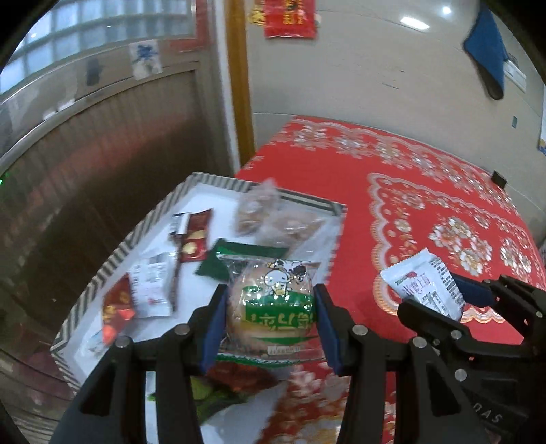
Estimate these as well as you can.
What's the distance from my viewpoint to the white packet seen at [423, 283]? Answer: About 0.111 m
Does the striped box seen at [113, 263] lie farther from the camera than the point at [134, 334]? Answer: Yep
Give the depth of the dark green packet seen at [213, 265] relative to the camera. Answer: About 0.212 m
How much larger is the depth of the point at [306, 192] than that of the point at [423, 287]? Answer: About 0.205 m
